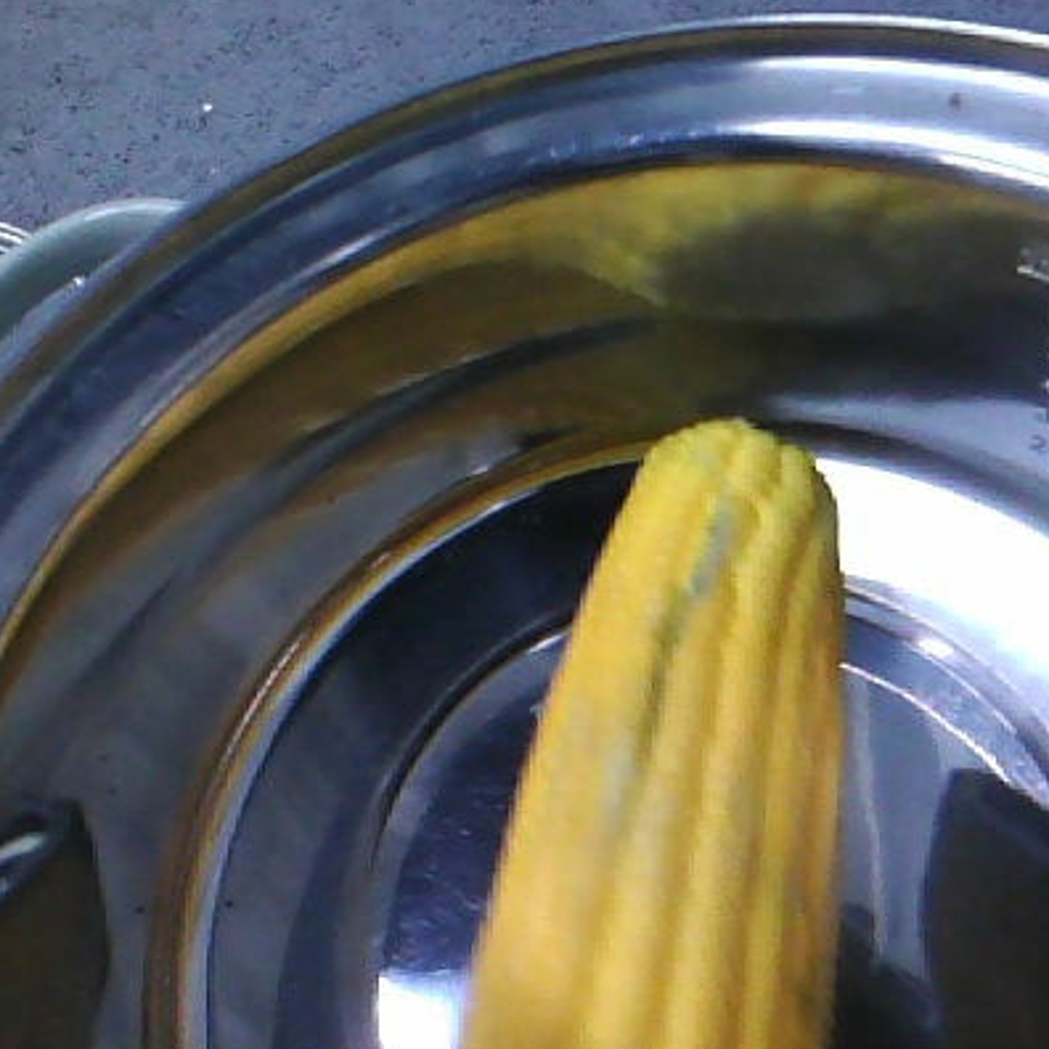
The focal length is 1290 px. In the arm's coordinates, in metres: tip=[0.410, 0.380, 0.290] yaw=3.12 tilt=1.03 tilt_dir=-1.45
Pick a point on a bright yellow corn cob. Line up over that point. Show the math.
Bright yellow corn cob: at (655, 954)
Spot straight below the gripper: (550, 953)
Offset right in the image ≈ 0.011 m
Offset up in the image ≈ -0.001 m
Image right, in the arm's axes = (cos(yaw), sin(yaw)) = (cos(3.12), sin(3.12)) = (-1.000, 0.022)
Image up, in the arm's axes = (-sin(yaw), cos(yaw)) = (-0.022, -1.000)
Move = offset right × image right + offset up × image up = 0.011 × (-1.000, 0.022) + (-0.001) × (-0.022, -1.000) = (-0.011, 0.001) m
Target = tip + move = (0.410, 0.380) + (-0.011, 0.001) = (0.399, 0.381) m
Length of the move = √((-0.011)² + 0.001²) = 0.011 m
Lined up already (within 0.02 m)? 0.011 < 0.02, so yes
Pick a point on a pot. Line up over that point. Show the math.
Pot: at (231, 576)
Spot straight below the gripper: (550, 953)
Offset right in the image ≈ -0.059 m
Offset up in the image ≈ 0.084 m
Image right, in the arm's axes = (cos(yaw), sin(yaw)) = (cos(3.12), sin(3.12)) = (-1.000, 0.022)
Image up, in the arm's axes = (-sin(yaw), cos(yaw)) = (-0.022, -1.000)
Move = offset right × image right + offset up × image up = -0.059 × (-1.000, 0.022) + 0.084 × (-0.022, -1.000) = (0.057, -0.085) m
Target = tip + move = (0.410, 0.380) + (0.057, -0.085) = (0.467, 0.295) m
Length of the move = √(0.057² + (-0.085)²) = 0.102 m
Lined up already (within 0.02 m)? 0.102 ≥ 0.02, so no
